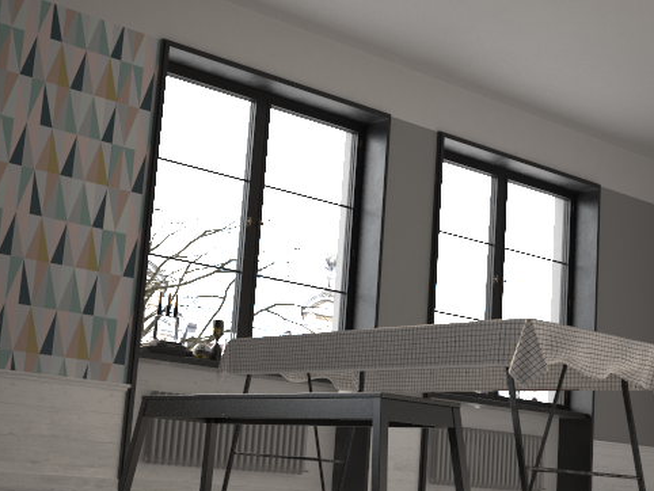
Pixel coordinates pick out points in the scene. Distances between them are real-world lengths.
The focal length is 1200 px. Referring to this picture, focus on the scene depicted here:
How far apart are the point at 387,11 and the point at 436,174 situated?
146cm

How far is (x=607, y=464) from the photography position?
9.35 meters

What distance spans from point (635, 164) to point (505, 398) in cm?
243

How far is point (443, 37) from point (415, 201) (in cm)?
118

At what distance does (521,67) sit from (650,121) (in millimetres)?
1515

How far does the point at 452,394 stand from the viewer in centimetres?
861

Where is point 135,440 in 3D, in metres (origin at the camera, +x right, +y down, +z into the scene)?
(-0.82, 0.84, 5.15)

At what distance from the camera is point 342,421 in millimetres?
4730

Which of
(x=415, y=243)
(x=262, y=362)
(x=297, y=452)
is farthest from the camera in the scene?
(x=415, y=243)

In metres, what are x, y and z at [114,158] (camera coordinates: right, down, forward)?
(-1.20, -0.49, 6.78)

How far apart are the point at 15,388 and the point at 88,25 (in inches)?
81.5

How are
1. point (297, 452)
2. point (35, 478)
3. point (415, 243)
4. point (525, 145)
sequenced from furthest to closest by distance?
point (525, 145) > point (415, 243) > point (297, 452) > point (35, 478)

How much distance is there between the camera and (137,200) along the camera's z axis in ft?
22.5

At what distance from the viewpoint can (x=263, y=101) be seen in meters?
7.77

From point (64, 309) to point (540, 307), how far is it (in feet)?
169

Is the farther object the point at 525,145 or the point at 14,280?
the point at 525,145

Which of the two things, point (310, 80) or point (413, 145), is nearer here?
point (310, 80)

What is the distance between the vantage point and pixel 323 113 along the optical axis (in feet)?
26.5

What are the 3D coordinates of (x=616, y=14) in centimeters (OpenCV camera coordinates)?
(173, -138, 717)

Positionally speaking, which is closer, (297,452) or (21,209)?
(21,209)

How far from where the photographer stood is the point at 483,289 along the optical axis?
54.2 meters

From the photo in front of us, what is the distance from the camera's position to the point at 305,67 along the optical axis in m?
7.77

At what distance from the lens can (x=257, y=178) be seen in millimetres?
7729
